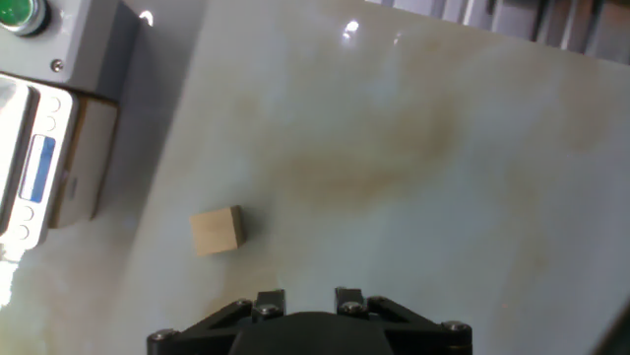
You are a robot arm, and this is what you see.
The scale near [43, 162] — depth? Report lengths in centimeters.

Roughly 27.6 cm.

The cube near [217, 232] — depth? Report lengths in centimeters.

Roughly 31.7 cm.

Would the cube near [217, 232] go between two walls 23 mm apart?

Nope

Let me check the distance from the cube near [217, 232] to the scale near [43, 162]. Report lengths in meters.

It's about 0.116 m.

